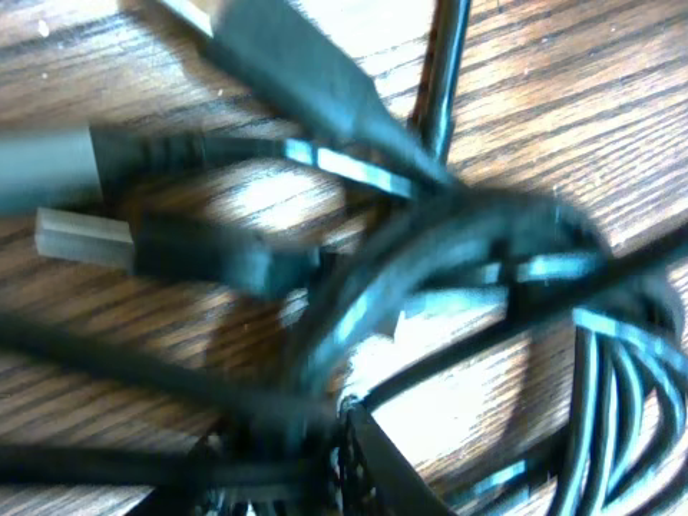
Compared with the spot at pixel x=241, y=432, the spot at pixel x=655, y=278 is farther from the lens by 0.04 metres.
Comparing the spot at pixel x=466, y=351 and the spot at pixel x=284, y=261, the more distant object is the spot at pixel x=466, y=351.
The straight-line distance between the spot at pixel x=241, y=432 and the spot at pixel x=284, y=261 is 0.03 metres.
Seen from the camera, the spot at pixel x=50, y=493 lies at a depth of 0.08 metres.
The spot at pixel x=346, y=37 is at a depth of 0.08 metres.
